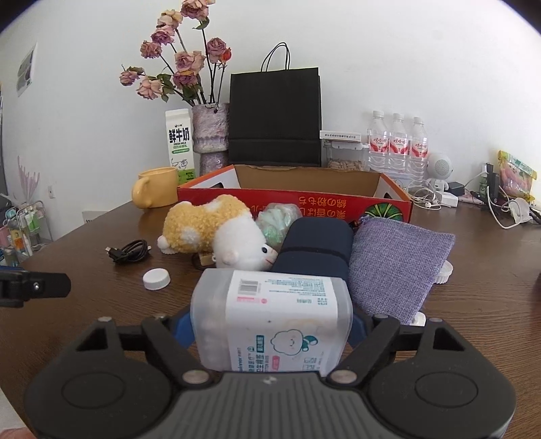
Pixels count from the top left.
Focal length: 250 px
Which has the larger distance to the camera, point (x=386, y=135) or point (x=131, y=322)?
It's point (x=386, y=135).

what is distance of point (x=465, y=312) to the camera
Looks like 19.0cm.

Could you estimate how far point (x=442, y=91) is from the camera?
Point (x=442, y=91) sits about 52.7cm away.

